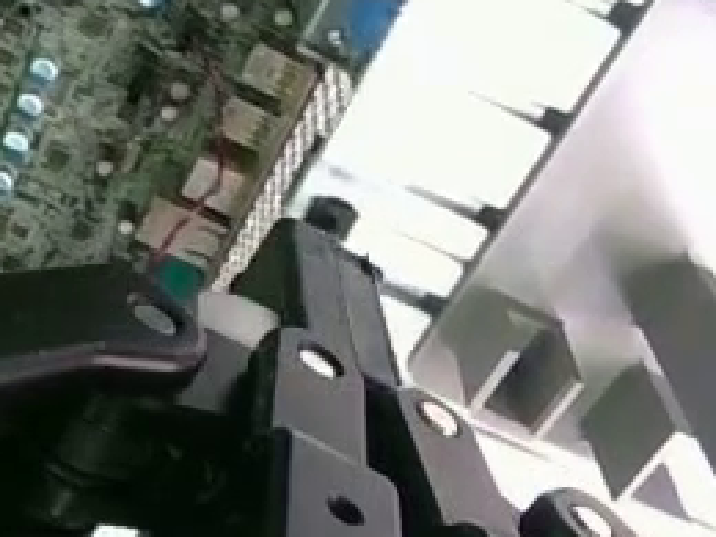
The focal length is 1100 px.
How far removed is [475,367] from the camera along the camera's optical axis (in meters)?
0.387

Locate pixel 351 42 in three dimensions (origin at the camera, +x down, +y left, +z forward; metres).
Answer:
(-0.045, 0.002, 0.224)

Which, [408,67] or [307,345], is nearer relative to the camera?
[307,345]

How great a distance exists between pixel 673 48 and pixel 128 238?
0.186 m

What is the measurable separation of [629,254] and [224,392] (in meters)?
0.300

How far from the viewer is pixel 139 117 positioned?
0.346 metres

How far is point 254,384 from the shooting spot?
0.118 meters

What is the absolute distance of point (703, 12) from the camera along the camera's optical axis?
35.8cm

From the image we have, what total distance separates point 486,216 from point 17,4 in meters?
0.173

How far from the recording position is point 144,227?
333 mm

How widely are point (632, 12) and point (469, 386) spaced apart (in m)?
0.133

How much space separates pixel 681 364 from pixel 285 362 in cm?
28.0

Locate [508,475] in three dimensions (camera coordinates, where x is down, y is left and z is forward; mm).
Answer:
(85, -61, 452)

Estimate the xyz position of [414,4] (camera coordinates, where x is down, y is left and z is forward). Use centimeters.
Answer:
(-4.3, -0.9, 18.3)

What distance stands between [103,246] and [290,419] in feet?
0.894

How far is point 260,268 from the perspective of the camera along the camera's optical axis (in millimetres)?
163

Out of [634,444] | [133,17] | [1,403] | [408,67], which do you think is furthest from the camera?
[634,444]

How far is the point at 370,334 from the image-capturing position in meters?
0.145

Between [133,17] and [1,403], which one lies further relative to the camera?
[133,17]

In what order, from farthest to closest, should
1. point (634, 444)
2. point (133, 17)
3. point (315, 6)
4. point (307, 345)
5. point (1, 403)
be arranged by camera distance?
1. point (634, 444)
2. point (133, 17)
3. point (315, 6)
4. point (307, 345)
5. point (1, 403)

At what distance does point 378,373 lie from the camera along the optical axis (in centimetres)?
13.6

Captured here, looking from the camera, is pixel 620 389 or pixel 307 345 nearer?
pixel 307 345

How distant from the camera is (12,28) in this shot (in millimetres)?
330
